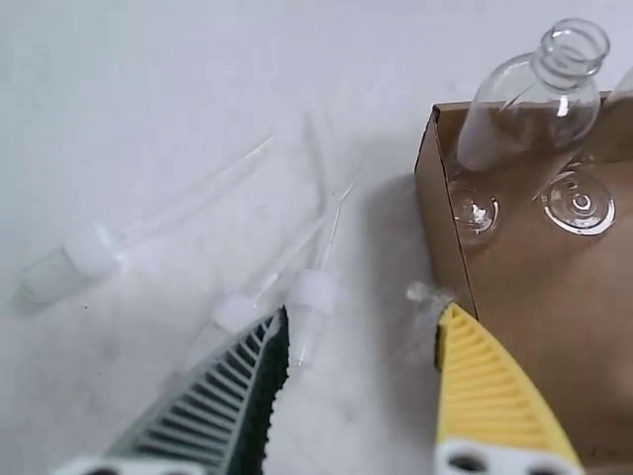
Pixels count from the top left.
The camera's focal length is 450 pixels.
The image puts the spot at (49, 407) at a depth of 19.1 cm.
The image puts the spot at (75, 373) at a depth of 19.6 cm.
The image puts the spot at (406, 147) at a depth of 24.7 cm.
